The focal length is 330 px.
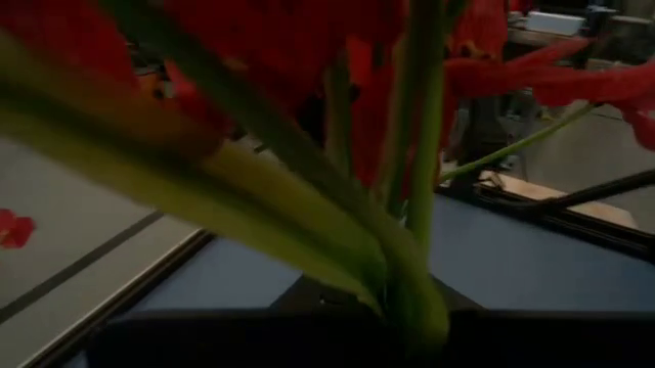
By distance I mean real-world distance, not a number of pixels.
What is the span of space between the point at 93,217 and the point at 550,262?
212.1 cm

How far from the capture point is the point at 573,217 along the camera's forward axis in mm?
684

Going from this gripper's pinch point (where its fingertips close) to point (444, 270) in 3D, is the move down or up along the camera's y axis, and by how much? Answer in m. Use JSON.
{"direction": "down", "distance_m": 0.121}

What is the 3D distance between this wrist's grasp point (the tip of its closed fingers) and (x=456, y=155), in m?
0.642

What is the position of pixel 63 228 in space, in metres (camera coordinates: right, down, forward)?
(-1.412, 0.219, 1.741)

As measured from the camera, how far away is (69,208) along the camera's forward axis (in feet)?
6.177

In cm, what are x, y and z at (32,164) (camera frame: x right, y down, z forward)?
(-200.5, -15.7, 220.9)

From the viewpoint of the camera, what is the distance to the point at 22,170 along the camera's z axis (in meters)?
2.143

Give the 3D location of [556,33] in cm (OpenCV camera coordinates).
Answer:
(152.3, -103.7, 220.1)

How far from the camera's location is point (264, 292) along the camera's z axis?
489 mm

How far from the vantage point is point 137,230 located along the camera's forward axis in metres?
1.777

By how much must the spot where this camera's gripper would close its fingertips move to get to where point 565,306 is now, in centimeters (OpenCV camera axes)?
(35.9, 16.7, 40.2)

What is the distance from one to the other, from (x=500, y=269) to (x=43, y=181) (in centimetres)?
258.0

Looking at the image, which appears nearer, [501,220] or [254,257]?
[254,257]

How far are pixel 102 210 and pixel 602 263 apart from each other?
2221 millimetres

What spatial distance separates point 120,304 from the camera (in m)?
0.434

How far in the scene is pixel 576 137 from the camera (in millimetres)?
3302

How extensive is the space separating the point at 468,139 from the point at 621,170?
10.029ft

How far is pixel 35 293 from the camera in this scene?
1.410 meters

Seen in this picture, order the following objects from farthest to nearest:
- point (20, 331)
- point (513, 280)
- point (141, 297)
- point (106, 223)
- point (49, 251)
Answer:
point (106, 223) > point (49, 251) > point (20, 331) > point (513, 280) > point (141, 297)

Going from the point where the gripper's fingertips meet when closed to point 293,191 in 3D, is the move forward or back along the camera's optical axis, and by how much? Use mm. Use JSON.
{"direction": "back", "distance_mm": 59}

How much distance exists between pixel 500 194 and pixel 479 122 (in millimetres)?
186

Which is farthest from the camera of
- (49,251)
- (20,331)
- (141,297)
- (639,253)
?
(49,251)

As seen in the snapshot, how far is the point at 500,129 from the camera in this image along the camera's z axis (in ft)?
2.156

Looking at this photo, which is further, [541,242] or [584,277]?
[541,242]

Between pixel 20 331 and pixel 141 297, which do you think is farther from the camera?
pixel 20 331

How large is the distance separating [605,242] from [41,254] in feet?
7.125
